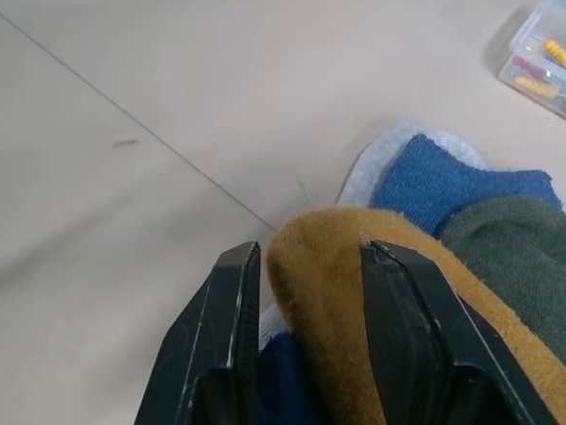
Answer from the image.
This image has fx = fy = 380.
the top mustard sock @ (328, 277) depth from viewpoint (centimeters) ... 10.1
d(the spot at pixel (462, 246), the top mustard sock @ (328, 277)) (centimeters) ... 7.1
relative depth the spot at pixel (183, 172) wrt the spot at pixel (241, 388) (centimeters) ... 12.4
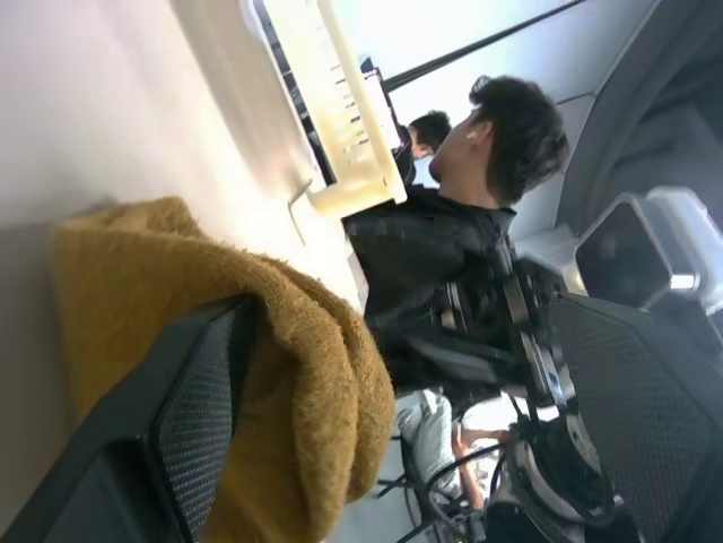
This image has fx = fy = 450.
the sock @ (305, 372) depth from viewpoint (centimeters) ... 8.9
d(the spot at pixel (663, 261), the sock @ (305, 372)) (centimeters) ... 13.4
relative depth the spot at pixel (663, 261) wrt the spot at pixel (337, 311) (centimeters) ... 5.6
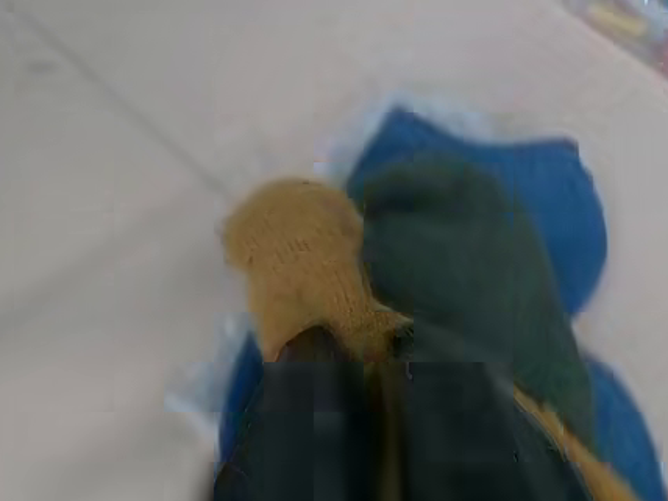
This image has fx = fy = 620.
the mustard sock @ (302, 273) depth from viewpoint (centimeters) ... 9.9
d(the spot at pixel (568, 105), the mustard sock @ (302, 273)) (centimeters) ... 25.5
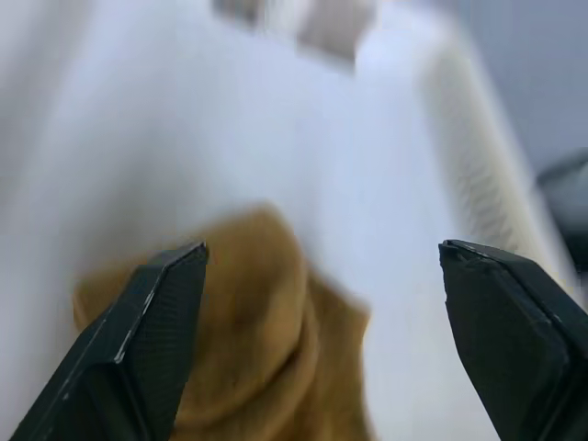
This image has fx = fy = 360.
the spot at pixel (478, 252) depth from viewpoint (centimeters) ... 8.2
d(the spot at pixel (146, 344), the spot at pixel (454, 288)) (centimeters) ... 7.4
